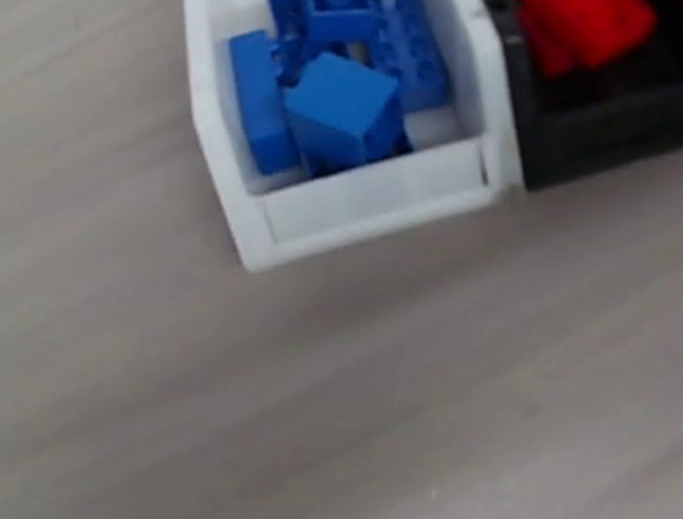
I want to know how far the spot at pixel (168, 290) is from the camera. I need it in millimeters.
344mm.
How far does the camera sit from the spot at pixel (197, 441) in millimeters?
312mm.
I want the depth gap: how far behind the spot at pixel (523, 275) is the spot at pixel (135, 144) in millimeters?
60mm.
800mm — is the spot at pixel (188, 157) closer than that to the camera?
Yes.
